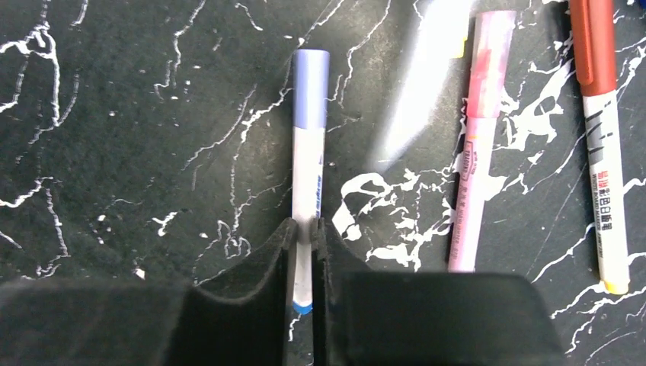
Query: If the robot finishes with the red cap at (x=602, y=80) and moves on to the blue cap at (x=310, y=59), is its sideways motion in the image to the left or right?
Result: left
Query: Horizontally in the camera view, the space between the red cap at (x=602, y=80) and the blue cap at (x=310, y=59) lies on which side of the blue cap at (x=310, y=59), right or left?
Result: right
